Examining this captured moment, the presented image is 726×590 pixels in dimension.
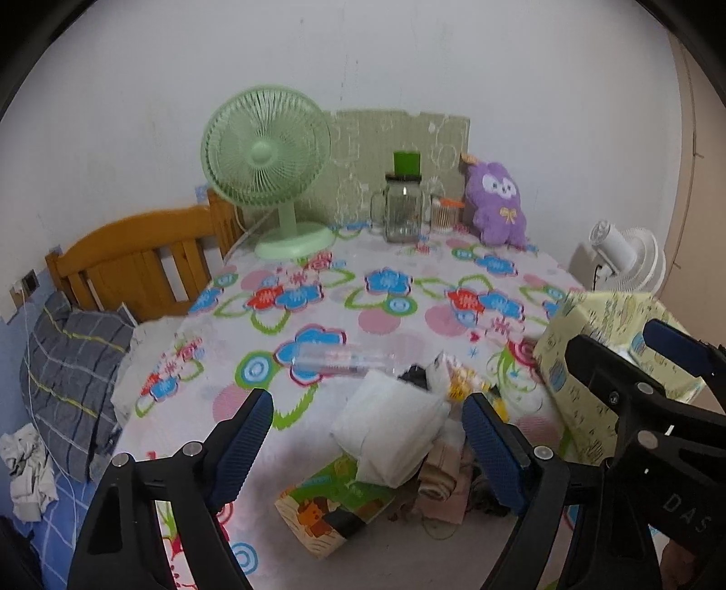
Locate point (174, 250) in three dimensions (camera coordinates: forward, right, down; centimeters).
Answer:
(61.8, -52.6, -18.3)

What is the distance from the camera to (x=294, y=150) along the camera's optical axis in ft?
1.190

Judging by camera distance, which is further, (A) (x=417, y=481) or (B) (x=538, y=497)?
(A) (x=417, y=481)

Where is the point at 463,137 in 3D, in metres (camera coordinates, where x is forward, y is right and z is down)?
(0.535, 0.232, -0.428)

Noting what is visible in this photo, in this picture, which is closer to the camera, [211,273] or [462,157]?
[462,157]

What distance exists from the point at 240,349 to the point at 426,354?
22.0cm

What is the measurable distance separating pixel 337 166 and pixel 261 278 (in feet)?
1.069

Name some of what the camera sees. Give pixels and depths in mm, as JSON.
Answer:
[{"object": "flowered tabletop", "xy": [399, 317], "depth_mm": 356}, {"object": "white padded pack", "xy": [389, 430], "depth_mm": 176}]

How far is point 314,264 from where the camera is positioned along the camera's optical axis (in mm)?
487

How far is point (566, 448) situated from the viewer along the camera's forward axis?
7.51 inches

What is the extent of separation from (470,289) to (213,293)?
419 millimetres

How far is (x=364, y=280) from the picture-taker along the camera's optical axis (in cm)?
43.6

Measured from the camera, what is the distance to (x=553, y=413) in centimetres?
22.4

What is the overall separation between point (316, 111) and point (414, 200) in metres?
0.251

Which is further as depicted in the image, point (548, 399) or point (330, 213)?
point (330, 213)

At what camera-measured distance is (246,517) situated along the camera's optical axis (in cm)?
16.0

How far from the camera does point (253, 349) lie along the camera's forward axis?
0.314 meters

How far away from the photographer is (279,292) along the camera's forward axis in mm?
415
